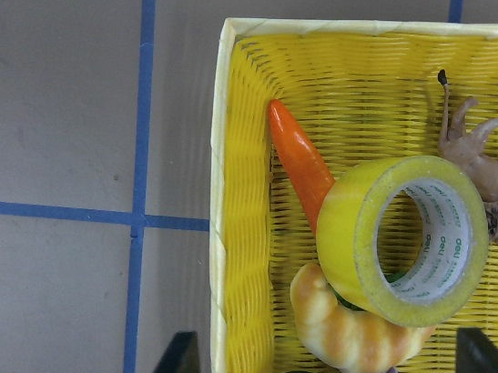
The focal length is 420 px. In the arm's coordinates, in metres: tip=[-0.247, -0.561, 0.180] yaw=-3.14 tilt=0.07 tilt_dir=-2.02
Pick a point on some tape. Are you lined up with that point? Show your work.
Tape: at (443, 277)
Where the gripper would land: (301, 248)
Error right in the image ≈ 0.096 m
Error up in the image ≈ -0.013 m
Image right, in the arm's axes = (cos(yaw), sin(yaw)) = (cos(-3.14), sin(-3.14)) = (-1.000, -0.002)
Image up, in the arm's axes = (-sin(yaw), cos(yaw)) = (0.002, -1.000)
Move = error right × image right + error up × image up = 0.096 × (-1.000, -0.002) + (-0.013) × (0.002, -1.000) = (-0.096, 0.013) m
New position = tip + move = (-0.247, -0.561) + (-0.096, 0.013) = (-0.343, -0.548) m
Distance to move = √((-0.096)² + 0.013²) = 0.097 m
Lined up (within 0.02 m)? 0.097 ≥ 0.02, so no
